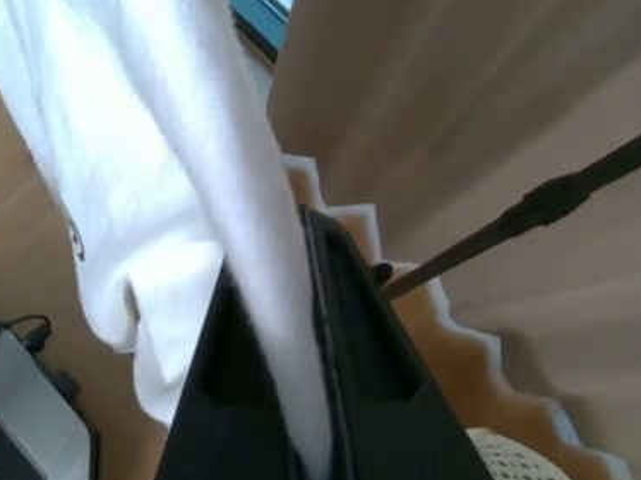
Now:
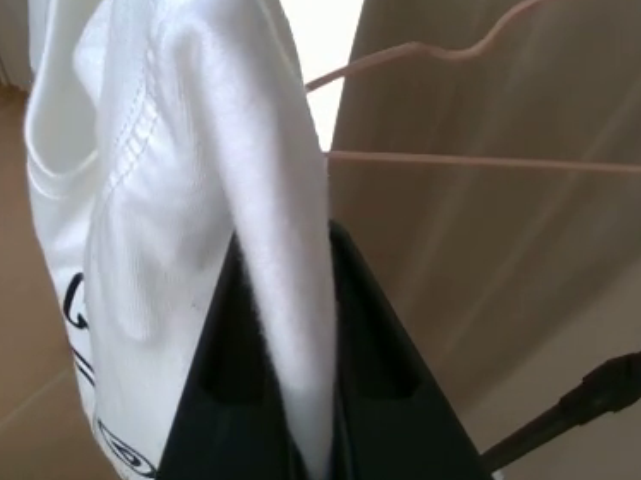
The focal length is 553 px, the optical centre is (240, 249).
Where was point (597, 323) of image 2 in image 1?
[547, 147]
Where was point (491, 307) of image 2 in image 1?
[451, 129]
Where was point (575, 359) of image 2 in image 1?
[520, 180]
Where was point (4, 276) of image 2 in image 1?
out of view
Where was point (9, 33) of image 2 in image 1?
out of view
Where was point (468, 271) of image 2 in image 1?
[435, 91]
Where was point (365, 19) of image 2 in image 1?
out of view
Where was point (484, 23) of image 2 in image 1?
out of view
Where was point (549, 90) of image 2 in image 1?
out of view
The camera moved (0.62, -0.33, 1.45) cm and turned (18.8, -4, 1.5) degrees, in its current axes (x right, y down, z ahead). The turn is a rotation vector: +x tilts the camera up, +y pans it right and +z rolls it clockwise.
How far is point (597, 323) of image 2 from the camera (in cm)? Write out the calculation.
Same point in image 1: (547, 147)
Lens distortion: small
Corrected for the turn = (547, 147) rotated by (-18.8, 4, -1.5) degrees = (596, 321)
Disparity in y = 321 - 323 = -2 px, too small to triangulate
Depth by eye ≈ 60.7 cm
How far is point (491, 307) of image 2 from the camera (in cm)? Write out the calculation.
Same point in image 1: (451, 129)
Lens distortion: small
Corrected for the turn = (451, 129) rotated by (-18.8, 4, -1.5) degrees = (491, 306)
Disparity in y = 306 - 307 = -1 px, too small to triangulate
Depth by eye ≈ 85.2 cm
